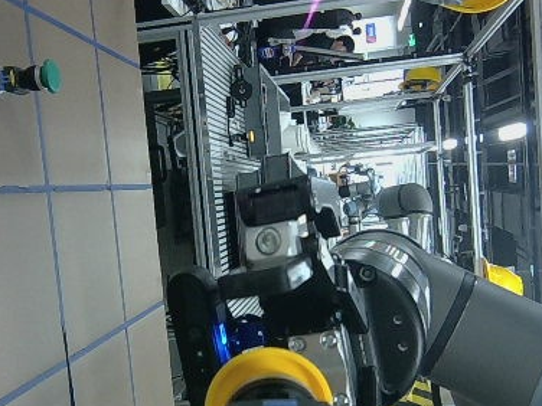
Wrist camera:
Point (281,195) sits 23.3cm from the camera.
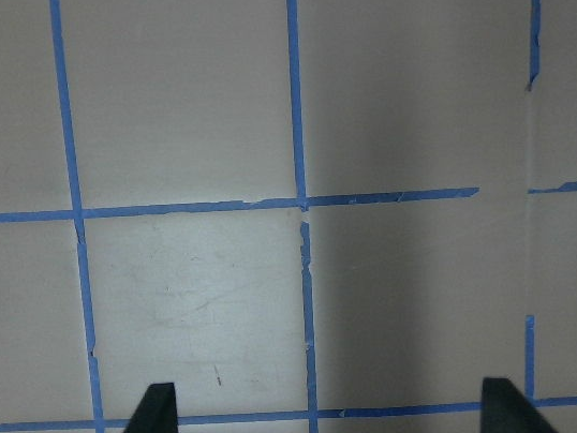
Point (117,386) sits 55.5cm from the camera.
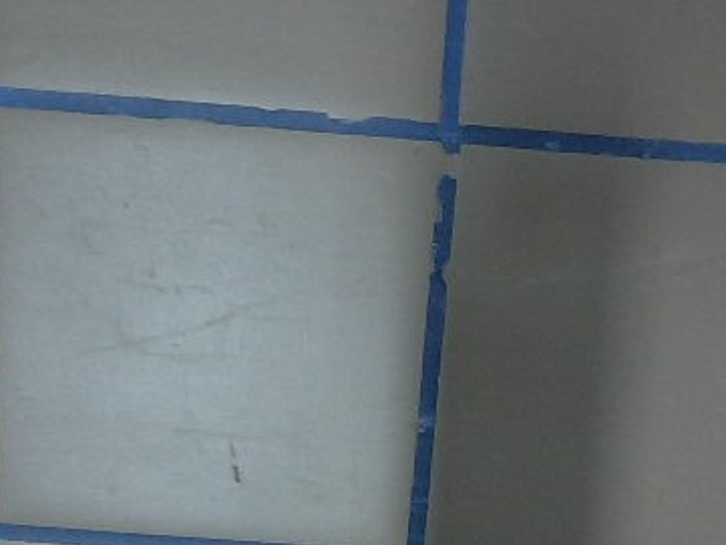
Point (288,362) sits 50.2cm from the camera.
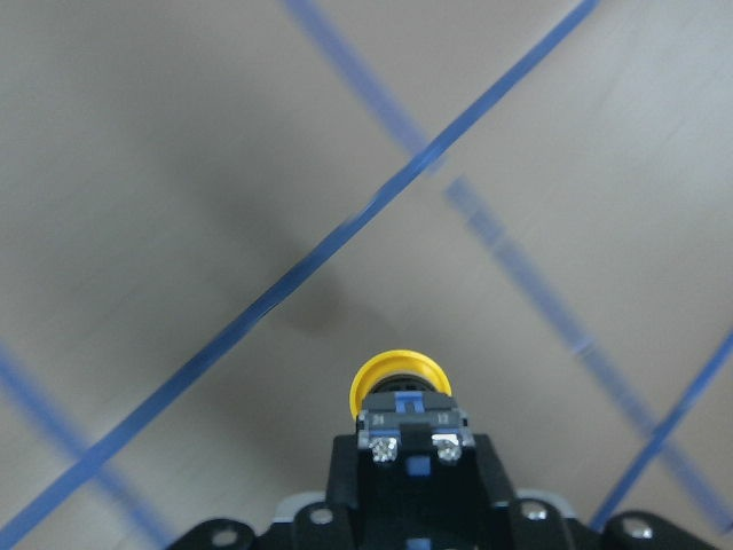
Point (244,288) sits 30.4cm from the camera.
